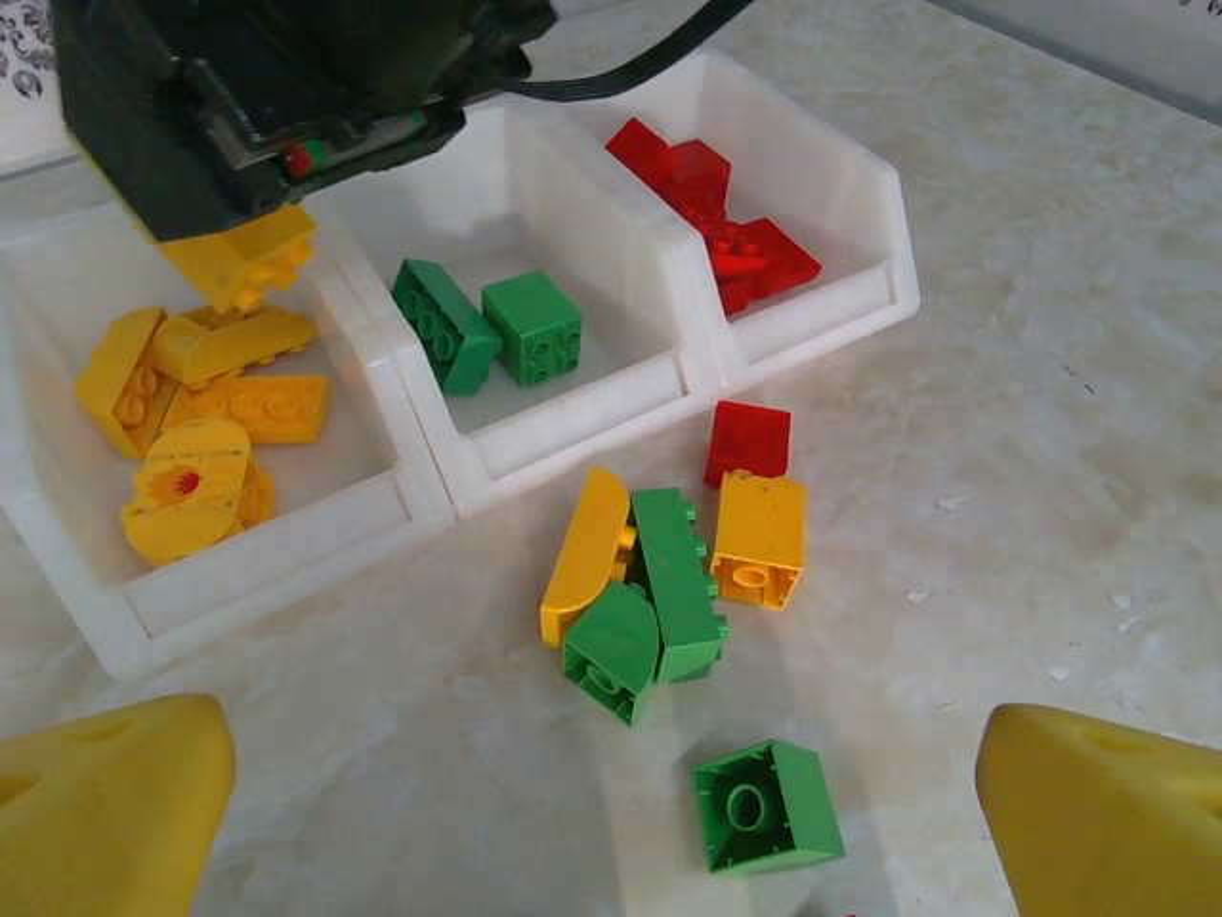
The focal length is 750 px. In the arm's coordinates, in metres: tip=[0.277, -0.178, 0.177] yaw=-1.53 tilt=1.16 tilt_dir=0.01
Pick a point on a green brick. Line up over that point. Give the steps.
Green brick: pixel (764, 807)
Spot straight below the gripper: below the picture
Offset right in the picture ~ 0.055 m
Offset up in the picture ~ 0.032 m
Picture right, in the arm's axes = (cos(yaw), sin(yaw)) = (cos(-1.53), sin(-1.53)) = (0.041, -0.999)
Picture up, in the arm's axes = (-sin(yaw), cos(yaw)) = (0.999, 0.041)
Move = offset right * picture right + offset up * picture up = 0.055 * (0.041, -0.999) + 0.032 * (0.999, 0.041) = (0.034, -0.054) m
Goal = tip + move = (0.277, -0.178) + (0.034, -0.054) = (0.311, -0.232) m
Length of the move = sqrt(0.034**2 + (-0.054)**2) = 0.064 m
Lined up to begin with (within 0.02 m)? 0.064 >= 0.02, so no
